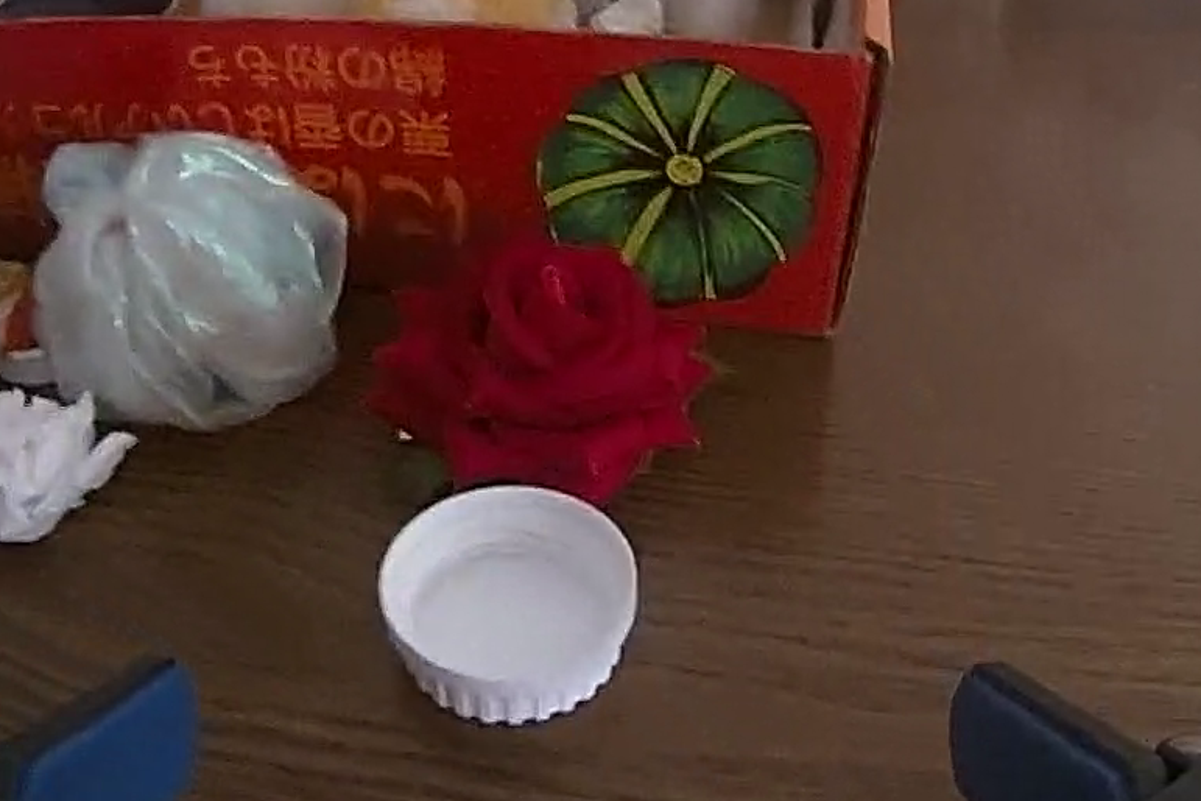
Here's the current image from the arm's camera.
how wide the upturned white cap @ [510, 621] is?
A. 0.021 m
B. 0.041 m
B
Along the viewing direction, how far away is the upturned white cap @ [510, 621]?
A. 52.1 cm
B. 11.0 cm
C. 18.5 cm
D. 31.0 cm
C
